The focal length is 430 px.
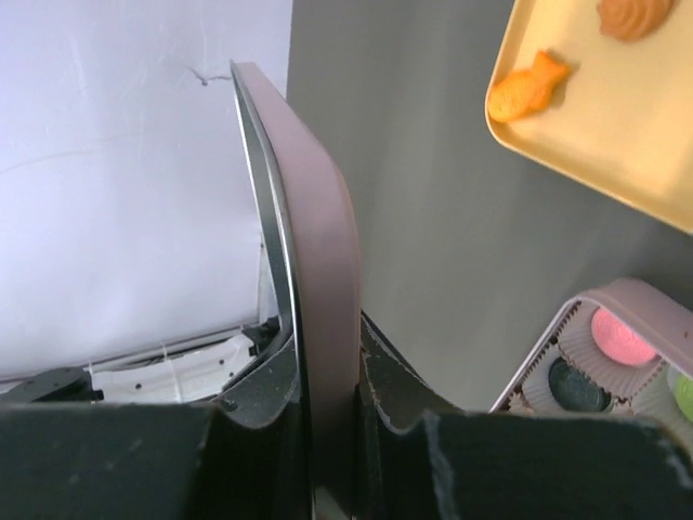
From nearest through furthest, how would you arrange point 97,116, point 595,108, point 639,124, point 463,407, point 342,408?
point 342,408
point 639,124
point 595,108
point 463,407
point 97,116

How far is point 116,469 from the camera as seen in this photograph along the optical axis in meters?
0.03

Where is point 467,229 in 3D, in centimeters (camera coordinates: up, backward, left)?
(3.3, -40.7, -11.6)

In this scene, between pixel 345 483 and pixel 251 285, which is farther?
pixel 251 285

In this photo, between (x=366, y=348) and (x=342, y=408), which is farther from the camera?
(x=366, y=348)

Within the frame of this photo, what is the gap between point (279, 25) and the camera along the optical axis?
0.67m

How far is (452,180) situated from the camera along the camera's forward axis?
0.41 m

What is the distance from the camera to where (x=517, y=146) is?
33.1cm

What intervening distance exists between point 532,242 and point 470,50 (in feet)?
0.57

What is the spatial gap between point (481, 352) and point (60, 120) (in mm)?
645

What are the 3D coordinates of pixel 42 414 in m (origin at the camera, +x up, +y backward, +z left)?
(-0.012, -0.033, 0.024)

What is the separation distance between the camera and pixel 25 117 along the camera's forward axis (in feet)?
1.90

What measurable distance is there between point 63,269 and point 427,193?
64.4 cm

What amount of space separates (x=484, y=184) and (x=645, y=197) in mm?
134

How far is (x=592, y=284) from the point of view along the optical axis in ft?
1.02

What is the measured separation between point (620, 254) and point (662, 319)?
5.6cm

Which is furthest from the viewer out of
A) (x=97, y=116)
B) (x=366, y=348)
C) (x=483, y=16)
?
(x=97, y=116)

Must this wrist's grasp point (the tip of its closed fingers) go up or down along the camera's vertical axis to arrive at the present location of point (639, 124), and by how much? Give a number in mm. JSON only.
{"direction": "up", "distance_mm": 108}

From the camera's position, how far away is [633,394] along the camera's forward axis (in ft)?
0.89

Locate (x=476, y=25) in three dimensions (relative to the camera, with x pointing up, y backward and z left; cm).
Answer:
(20.0, -35.3, -11.0)

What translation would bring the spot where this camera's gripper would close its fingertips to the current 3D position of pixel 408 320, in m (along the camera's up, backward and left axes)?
(-0.048, -0.367, -0.079)

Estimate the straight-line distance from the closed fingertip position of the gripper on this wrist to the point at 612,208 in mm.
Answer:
242

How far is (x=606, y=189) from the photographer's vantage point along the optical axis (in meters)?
0.28

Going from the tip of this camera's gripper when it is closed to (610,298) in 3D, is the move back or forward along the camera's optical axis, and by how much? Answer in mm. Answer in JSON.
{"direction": "forward", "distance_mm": 109}

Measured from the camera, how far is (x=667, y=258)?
267 mm

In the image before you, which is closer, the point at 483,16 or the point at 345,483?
the point at 345,483

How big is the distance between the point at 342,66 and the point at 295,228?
51.7 cm
